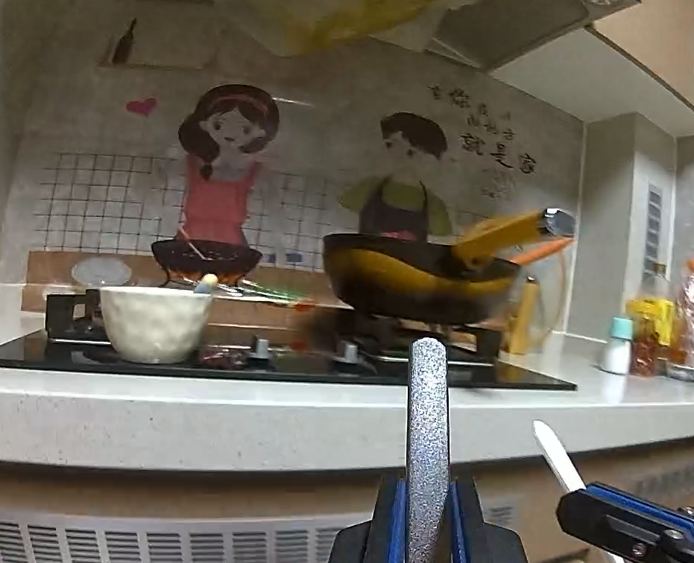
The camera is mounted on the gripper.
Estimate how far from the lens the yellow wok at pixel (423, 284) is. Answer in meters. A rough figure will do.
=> Around 0.58m.
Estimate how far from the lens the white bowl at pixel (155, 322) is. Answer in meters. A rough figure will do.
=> Around 0.38m.
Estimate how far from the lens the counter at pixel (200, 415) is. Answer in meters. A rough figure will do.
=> Around 0.31m.
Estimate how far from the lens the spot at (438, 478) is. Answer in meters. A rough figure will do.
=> Around 0.11m.
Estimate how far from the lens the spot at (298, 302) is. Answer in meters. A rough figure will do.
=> Around 0.93m.
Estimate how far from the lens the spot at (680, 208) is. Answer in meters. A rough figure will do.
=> Around 1.02m.
